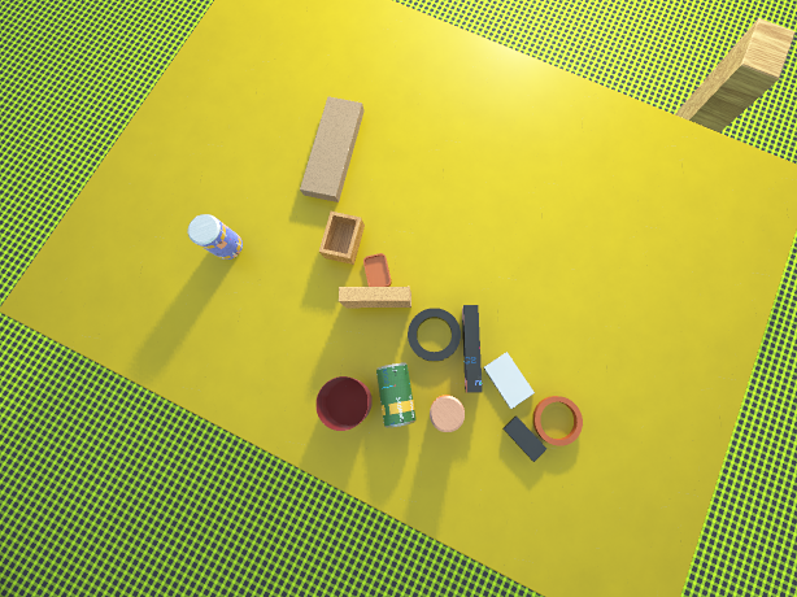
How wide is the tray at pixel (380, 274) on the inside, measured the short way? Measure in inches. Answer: About 2 inches.
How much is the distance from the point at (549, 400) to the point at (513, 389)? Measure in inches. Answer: About 3 inches.
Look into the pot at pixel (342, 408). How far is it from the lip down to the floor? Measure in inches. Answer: About 3 inches.
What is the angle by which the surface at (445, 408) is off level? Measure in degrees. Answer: About 0 deg.
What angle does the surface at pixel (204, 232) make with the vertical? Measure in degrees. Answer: About 89 deg.
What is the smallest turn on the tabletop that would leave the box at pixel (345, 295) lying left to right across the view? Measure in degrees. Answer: About 0 deg.
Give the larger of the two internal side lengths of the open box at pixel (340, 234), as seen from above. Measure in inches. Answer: About 3 inches.
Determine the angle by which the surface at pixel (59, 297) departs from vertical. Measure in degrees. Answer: About 90 deg.
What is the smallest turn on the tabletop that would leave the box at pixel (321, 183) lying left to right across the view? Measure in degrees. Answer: About 77 deg.
